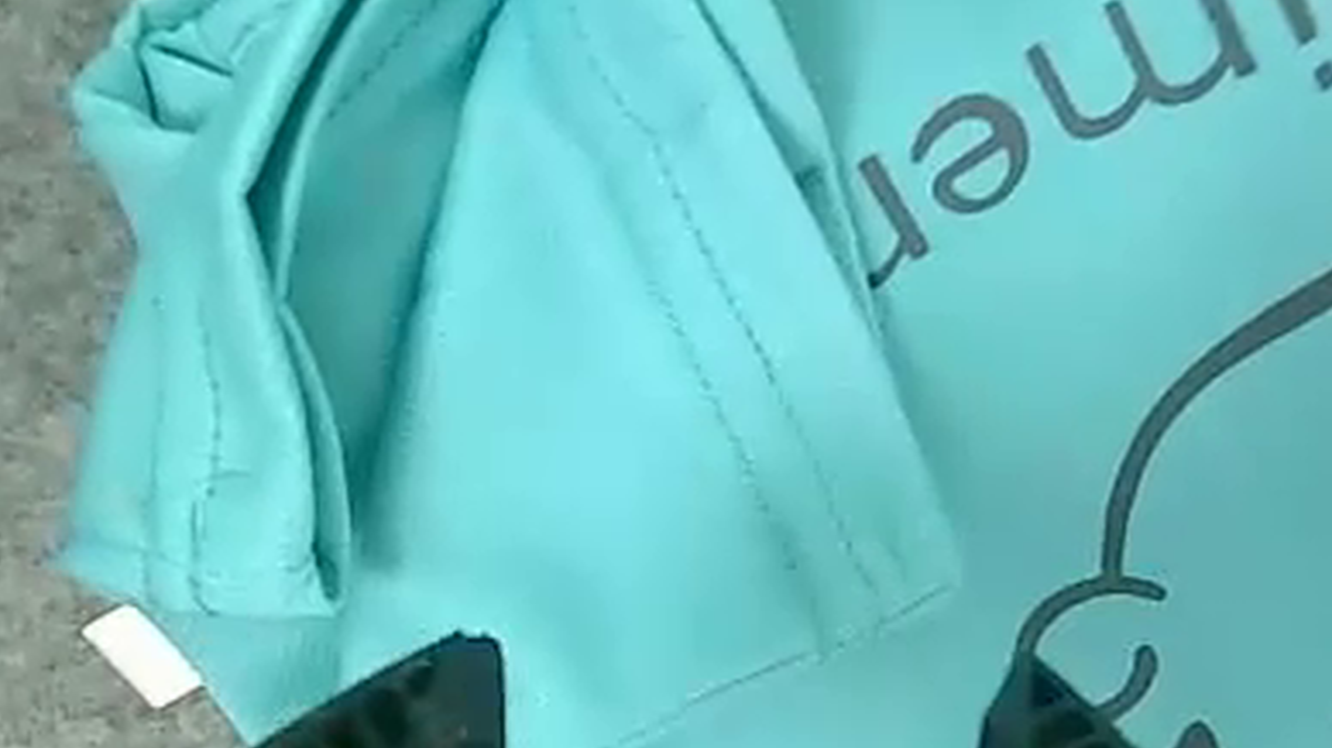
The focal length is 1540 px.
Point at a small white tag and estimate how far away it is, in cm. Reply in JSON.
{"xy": [145, 657], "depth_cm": 19.9}
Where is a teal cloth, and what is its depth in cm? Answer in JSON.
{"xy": [777, 241], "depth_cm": 15.9}
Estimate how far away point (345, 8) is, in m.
0.16
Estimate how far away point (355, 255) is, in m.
0.17
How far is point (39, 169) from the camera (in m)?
0.18
